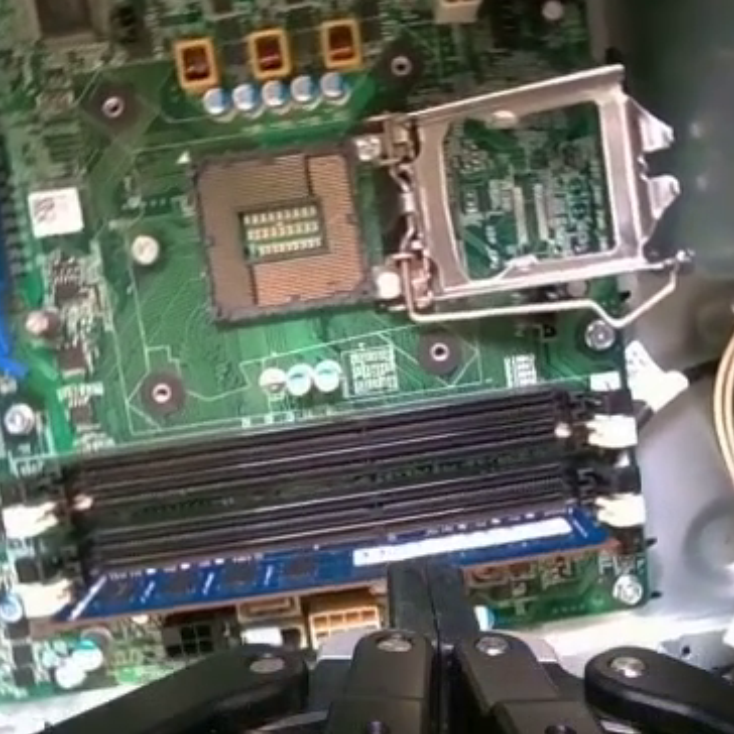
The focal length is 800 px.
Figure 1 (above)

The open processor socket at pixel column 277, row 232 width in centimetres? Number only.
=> 3.9
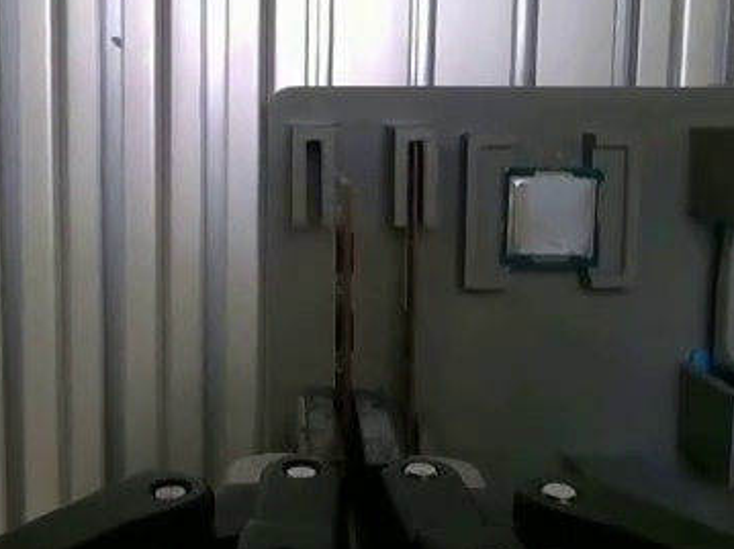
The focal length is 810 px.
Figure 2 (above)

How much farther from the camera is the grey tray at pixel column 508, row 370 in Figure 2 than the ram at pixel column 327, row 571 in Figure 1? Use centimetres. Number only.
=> 11.8
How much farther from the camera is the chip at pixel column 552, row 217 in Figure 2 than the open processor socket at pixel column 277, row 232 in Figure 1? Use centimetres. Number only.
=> 8.4
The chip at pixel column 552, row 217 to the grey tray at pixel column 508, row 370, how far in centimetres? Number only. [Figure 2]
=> 6.3
